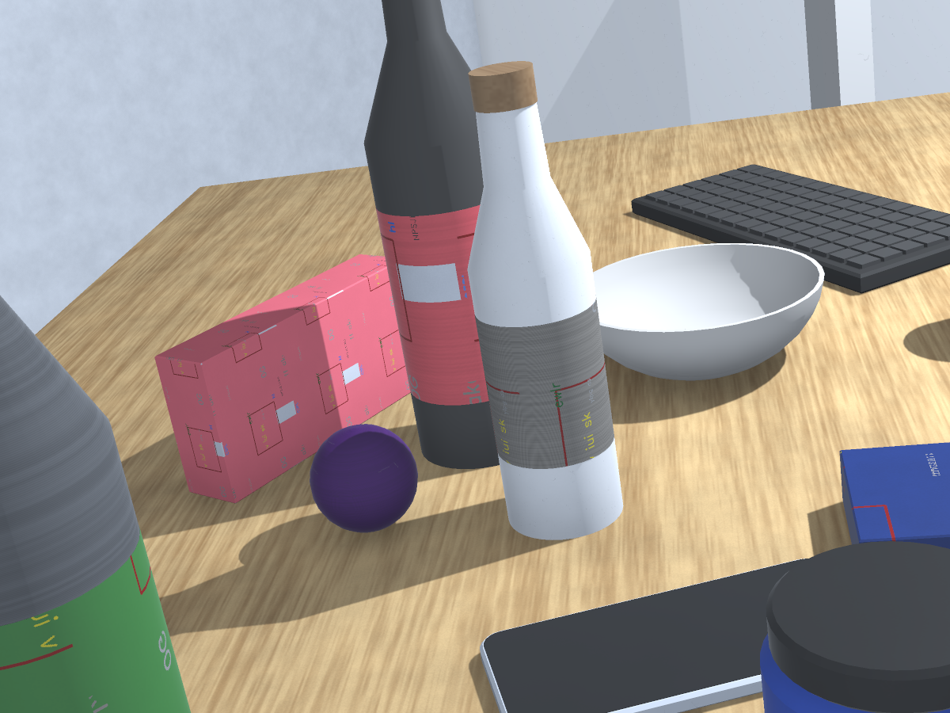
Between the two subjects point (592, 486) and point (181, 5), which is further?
point (181, 5)

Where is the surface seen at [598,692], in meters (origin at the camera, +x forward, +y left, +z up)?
(0.551, -0.049, -0.135)

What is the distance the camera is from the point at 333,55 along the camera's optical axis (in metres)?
3.497

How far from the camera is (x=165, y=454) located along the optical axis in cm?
86.4

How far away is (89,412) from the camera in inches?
16.00

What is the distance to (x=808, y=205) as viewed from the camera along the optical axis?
3.545ft

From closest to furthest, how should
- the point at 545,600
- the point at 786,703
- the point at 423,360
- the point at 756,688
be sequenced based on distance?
the point at 786,703 → the point at 756,688 → the point at 545,600 → the point at 423,360

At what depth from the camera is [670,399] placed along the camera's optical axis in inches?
32.36

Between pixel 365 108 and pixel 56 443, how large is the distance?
3290 millimetres

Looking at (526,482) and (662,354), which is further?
(662,354)

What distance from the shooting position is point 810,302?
0.808 meters

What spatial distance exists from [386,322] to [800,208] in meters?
0.389

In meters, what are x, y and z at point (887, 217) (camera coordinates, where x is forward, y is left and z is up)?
(1.023, -0.308, 0.104)

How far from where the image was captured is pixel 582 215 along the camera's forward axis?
47.84 inches

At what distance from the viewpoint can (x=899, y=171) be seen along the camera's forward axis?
1188 millimetres

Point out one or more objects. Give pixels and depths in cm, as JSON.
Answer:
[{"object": "bottle", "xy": [537, 324], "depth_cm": 64.4}, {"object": "ball", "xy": [363, 478], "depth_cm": 69.3}]

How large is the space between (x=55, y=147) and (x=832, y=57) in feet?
5.656

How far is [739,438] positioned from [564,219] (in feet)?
0.624
